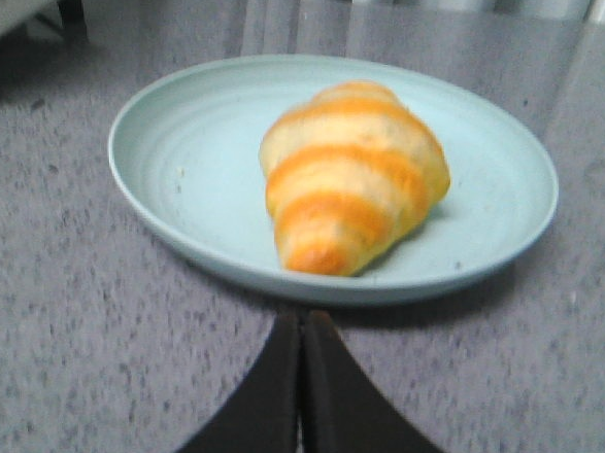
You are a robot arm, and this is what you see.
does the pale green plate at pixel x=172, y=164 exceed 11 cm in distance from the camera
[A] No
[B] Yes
[B]
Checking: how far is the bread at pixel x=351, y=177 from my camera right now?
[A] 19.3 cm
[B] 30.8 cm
[A]
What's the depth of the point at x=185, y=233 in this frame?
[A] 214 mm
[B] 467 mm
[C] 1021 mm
[A]
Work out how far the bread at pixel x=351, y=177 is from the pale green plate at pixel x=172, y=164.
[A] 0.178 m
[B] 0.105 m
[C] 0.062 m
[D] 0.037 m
[B]
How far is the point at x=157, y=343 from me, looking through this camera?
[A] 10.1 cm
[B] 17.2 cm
[B]
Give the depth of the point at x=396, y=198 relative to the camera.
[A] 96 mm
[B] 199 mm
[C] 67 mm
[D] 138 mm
[B]
